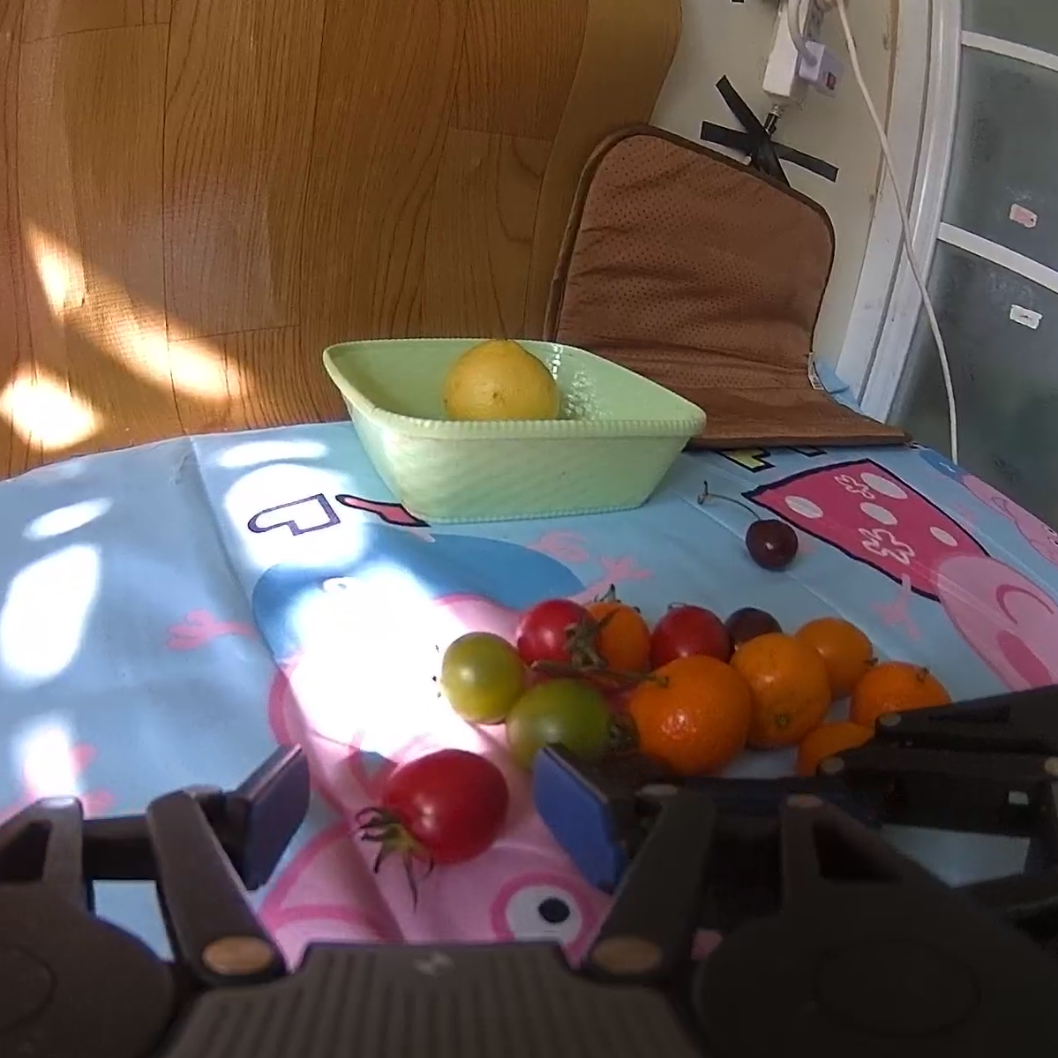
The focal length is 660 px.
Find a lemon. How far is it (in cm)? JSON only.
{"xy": [498, 380], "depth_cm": 33.3}
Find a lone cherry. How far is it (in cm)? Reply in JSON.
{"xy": [770, 544], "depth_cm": 27.7}
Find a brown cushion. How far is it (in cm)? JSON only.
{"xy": [691, 292], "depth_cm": 49.2}
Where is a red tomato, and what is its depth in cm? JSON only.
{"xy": [448, 804], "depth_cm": 14.8}
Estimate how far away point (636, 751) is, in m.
0.171
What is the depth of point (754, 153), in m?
0.440
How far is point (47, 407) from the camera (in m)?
0.344
